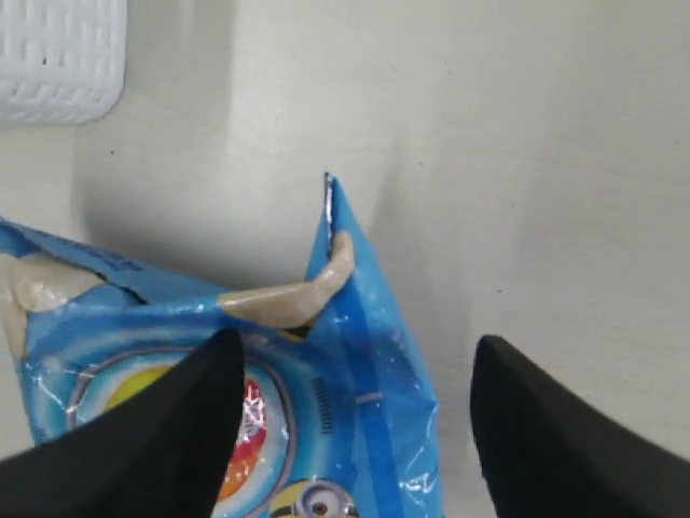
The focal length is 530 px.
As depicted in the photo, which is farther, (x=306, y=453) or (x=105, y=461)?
(x=306, y=453)

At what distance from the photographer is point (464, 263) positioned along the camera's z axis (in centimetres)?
17.3

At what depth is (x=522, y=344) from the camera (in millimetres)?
175

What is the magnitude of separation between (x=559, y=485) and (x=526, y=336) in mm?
111

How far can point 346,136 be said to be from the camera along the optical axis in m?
0.170

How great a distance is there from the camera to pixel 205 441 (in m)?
0.086

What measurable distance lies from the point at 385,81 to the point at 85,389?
119 mm

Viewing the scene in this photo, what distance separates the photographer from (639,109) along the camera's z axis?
16.1 cm

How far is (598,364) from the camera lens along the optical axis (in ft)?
0.568

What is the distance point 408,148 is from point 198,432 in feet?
0.367

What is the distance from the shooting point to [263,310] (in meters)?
0.119

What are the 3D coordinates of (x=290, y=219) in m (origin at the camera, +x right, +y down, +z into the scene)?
(-0.018, -0.006, 0.175)

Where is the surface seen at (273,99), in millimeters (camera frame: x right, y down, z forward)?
(-23, -44, 170)

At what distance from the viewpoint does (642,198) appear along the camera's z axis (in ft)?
0.539

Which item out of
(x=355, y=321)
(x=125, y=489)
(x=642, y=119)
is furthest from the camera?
(x=642, y=119)

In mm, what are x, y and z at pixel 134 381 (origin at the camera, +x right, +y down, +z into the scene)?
(-49, 34, 126)

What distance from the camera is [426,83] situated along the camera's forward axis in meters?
0.165

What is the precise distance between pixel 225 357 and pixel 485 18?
125 mm

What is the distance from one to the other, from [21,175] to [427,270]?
141mm

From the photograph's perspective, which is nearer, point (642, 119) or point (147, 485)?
point (147, 485)

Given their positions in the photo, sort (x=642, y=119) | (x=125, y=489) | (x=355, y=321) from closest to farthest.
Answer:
(x=125, y=489) < (x=355, y=321) < (x=642, y=119)

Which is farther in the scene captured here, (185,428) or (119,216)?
(119,216)

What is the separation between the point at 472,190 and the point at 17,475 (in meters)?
0.139
